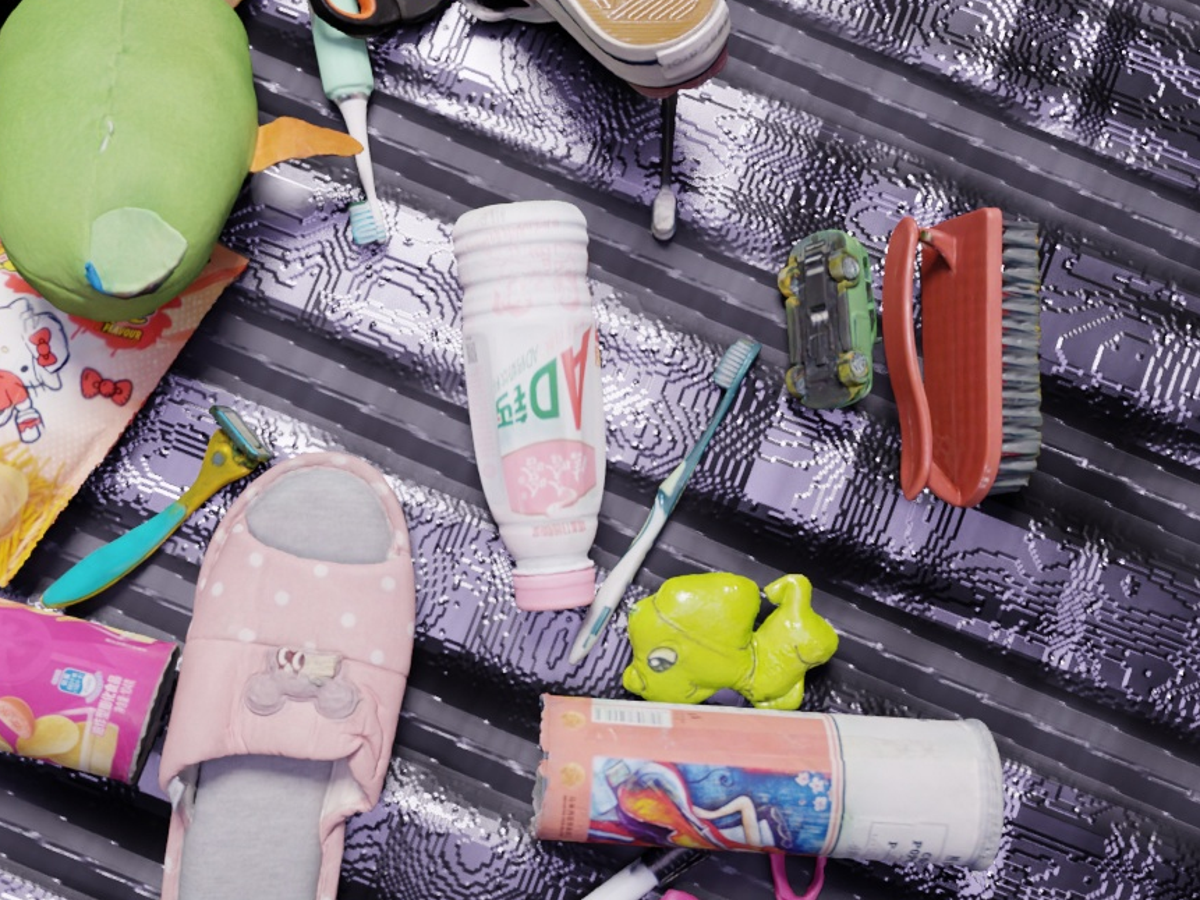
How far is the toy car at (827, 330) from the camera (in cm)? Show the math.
Opposite edges: (822, 230), (836, 408)
Actual size across the view ≈ 9.0 cm
Apparent size = sqrt((836 - 822)^2 + (408 - 230)^2) = 179 px
Focal length ≈ 1280 px
Distance from the camera = focal length * actual size / apparent size = 1280 * 9.0 / 179 = 64.4 cm
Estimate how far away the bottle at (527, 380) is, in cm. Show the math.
Opposite edges: (517, 202), (556, 609)
Actual size across the view ≈ 20.3 cm
Apparent size = sqrt((556 - 517)^2 + (609 - 202)^2) = 409 px
Distance from the camera = focal length * actual size / apparent size = 1280 * 20.3 / 409 = 63.5 cm
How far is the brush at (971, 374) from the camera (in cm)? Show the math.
Opposite edges: (961, 214), (961, 506)
Actual size across the view ≈ 14.6 cm
Apparent size = 506 - 214 = 292 px
Distance from the camera = focal length * actual size / apparent size = 1280 * 14.6 / 292 = 64.0 cm
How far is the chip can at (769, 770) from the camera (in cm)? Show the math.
Opposite edges: (536, 770), (1002, 797)
Actual size across the view ≈ 22.5 cm
Apparent size = sqrt((1002 - 536)^2 + (797 - 770)^2) = 467 px
Distance from the camera = focal length * actual size / apparent size = 1280 * 22.5 / 467 = 61.7 cm
